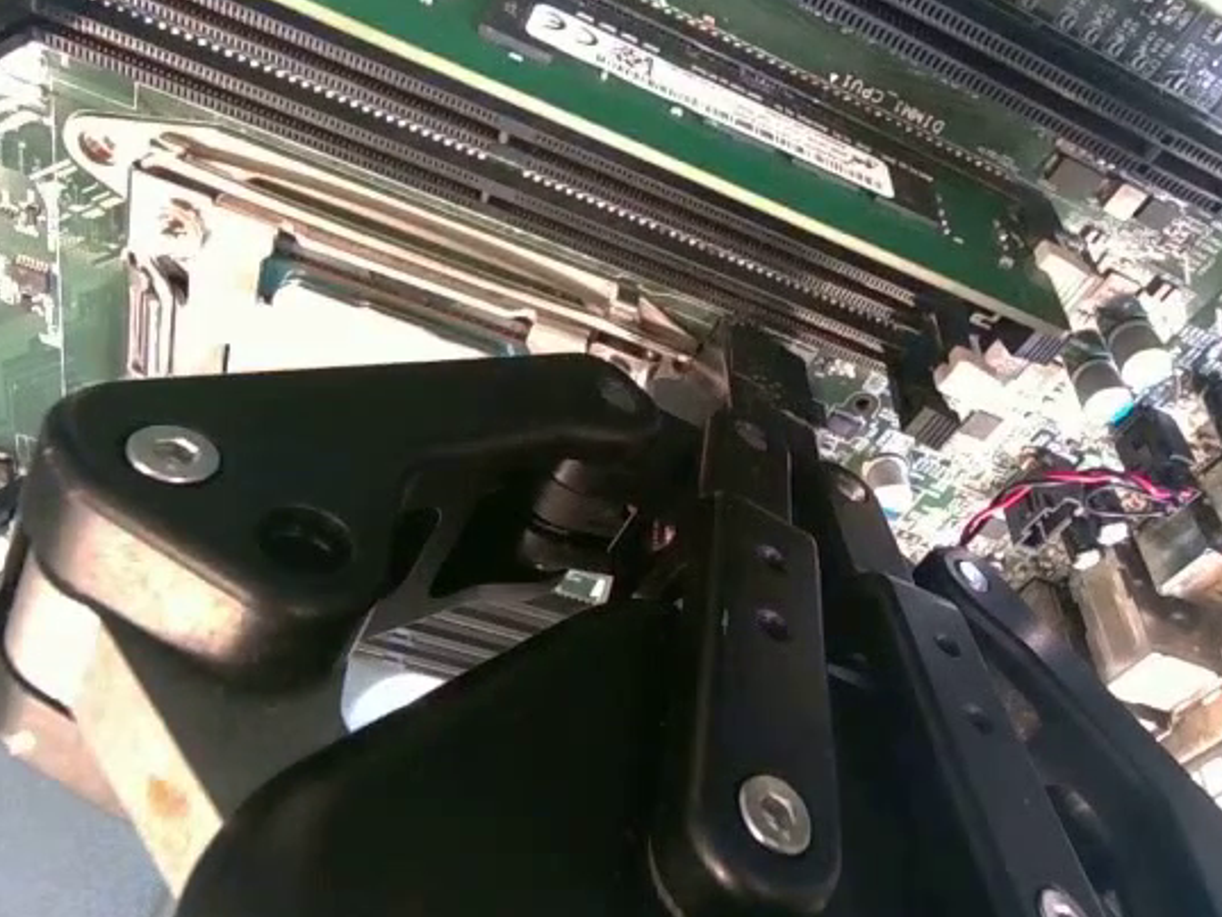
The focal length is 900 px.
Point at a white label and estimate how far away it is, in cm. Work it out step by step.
Location: (570, 35)
Edges: (531, 17), (890, 184)
Apparent span = √((890 - 531)² + (184 - 17)²) = 396 px
Actual span ≈ 4.6 cm
Depth = focal length × actual span / apparent span = 900 × 4.6 / 396 = 10.5 cm
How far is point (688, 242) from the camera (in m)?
0.137
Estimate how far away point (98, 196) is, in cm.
13.6
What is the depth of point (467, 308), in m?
0.144
